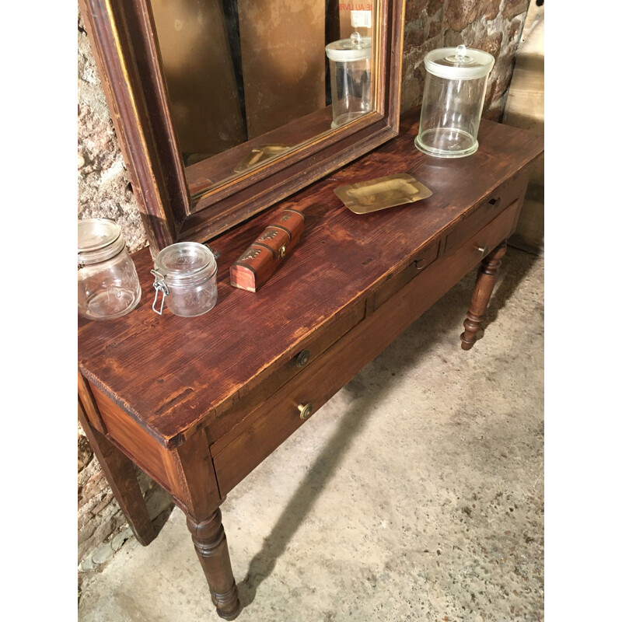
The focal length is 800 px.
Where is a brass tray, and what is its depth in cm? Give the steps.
Pixel: (382, 193)
Edges: (340, 198), (428, 188)
Span in pixels = √((428 − 340)² + (198 − 188)²) = 89 px
Physical span ≈ 17.8 cm
Depth = focal length × physical span ÷ span in pixels = 800 × 17.8 ÷ 89 = 160.0 cm
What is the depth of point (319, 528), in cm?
179.6
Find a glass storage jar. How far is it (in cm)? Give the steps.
Pixel: (452, 101)
Edges: (442, 157), (463, 46)
Span in pixels = √((463 − 442)² + (157 − 46)²) = 113 px
Physical span ≈ 25.9 cm
Depth = focal length × physical span ÷ span in pixels = 800 × 25.9 ÷ 113 = 183.4 cm
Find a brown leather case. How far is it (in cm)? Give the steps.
Pixel: (267, 251)
Edges: (236, 286), (302, 212)
Span in pixels = √((302 − 236)² + (286 − 212)²) = 99 px
Physical span ≈ 17.4 cm
Depth = focal length × physical span ÷ span in pixels = 800 × 17.4 ÷ 99 = 140.6 cm
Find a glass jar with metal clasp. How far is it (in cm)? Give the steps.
Pixel: (105, 271)
Edges: (96, 218), (112, 318)
Span in pixels = √((112 − 96)² + (318 − 218)²) = 101 px
Physical span ≈ 17.2 cm
Depth = focal length × physical span ÷ span in pixels = 800 × 17.2 ÷ 101 = 136.2 cm
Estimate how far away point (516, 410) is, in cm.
206.7
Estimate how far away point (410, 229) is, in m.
1.526
